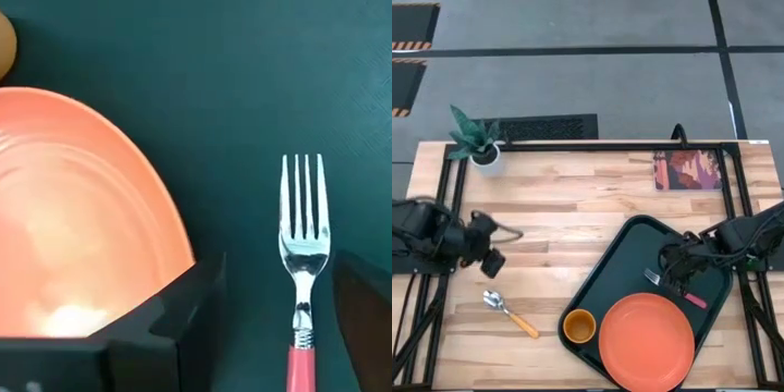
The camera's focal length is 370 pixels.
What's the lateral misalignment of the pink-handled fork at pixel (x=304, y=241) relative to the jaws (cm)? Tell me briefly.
2.0 centimeters to the right.

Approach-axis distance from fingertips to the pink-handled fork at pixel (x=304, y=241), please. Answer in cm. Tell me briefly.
Roughly 8.1 centimeters.

